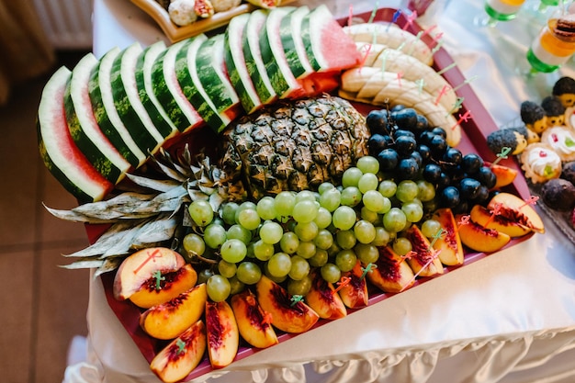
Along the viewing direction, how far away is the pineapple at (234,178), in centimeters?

Roughly 70 cm.

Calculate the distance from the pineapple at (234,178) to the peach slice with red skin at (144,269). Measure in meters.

Somewhere around 0.13 m.

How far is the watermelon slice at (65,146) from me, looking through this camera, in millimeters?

681 mm from the camera.

